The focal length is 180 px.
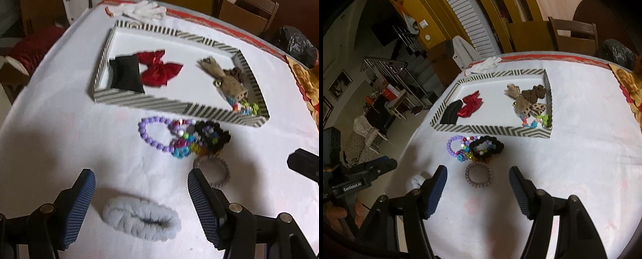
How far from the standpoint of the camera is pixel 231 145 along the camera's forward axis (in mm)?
308

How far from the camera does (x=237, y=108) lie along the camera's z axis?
349 millimetres

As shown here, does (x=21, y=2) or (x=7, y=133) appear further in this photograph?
(x=21, y=2)

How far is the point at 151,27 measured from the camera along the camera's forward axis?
387mm

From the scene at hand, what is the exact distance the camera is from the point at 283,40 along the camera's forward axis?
0.777 meters

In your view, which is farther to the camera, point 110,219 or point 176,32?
point 176,32

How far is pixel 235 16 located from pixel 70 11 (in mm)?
928

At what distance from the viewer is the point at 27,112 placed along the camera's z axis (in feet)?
0.792

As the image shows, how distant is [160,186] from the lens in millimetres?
242

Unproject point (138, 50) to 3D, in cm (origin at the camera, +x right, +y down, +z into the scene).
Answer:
(-4.4, -17.0, 37.2)

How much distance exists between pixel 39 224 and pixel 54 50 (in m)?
0.396

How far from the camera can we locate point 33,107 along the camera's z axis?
0.249 meters

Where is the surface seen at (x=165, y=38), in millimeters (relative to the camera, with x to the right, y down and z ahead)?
(18, -223, 412)

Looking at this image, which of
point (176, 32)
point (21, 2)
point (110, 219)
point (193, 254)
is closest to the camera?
point (110, 219)

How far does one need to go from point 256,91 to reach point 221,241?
380 millimetres

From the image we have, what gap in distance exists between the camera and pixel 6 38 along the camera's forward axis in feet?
4.277

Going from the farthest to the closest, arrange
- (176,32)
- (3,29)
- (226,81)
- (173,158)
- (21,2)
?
(3,29) → (21,2) → (176,32) → (226,81) → (173,158)

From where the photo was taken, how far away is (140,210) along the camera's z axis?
18.3 centimetres

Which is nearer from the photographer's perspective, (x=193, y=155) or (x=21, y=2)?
(x=193, y=155)

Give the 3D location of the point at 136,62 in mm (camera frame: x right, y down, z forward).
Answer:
(-39, -117, 306)

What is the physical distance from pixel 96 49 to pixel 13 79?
0.628 m

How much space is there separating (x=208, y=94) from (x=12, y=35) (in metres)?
2.174

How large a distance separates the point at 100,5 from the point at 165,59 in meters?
0.321
